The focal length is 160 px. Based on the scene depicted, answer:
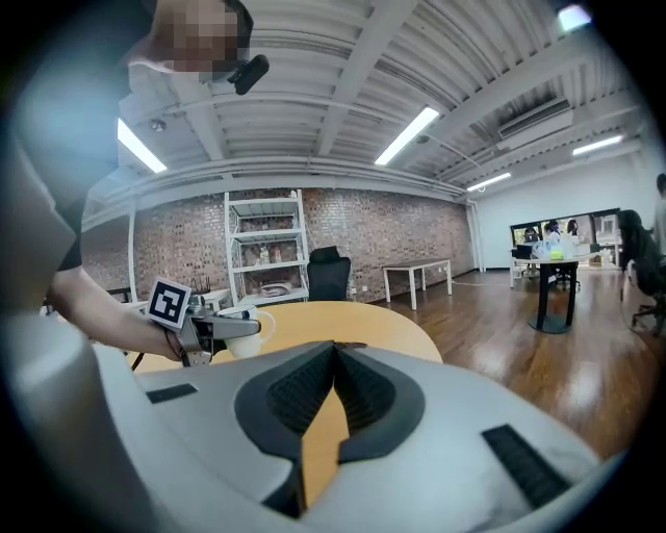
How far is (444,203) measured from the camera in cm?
374.7

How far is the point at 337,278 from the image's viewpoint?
1466mm

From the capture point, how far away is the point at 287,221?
2.405 meters

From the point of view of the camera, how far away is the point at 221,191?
2074 mm

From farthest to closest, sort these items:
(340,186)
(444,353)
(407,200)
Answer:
(407,200), (340,186), (444,353)

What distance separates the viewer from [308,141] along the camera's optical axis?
6.790ft

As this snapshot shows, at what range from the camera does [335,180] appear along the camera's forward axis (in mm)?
2670

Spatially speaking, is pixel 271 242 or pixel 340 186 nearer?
pixel 271 242

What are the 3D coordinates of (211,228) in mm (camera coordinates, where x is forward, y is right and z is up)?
(2049, -1847, 515)

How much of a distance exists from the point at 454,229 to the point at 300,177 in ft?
13.884

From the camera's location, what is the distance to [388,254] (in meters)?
3.007

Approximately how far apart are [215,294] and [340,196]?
245.5 cm

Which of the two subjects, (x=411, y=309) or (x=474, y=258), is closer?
(x=411, y=309)

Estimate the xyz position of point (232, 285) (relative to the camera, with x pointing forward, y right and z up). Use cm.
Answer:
(156.8, -110.4, -26.0)

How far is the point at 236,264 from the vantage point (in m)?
2.110

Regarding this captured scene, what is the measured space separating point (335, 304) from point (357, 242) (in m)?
2.183

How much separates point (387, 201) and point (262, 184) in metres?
2.394

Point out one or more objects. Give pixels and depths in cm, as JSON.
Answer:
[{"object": "cup", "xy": [246, 348], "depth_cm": 22.9}]
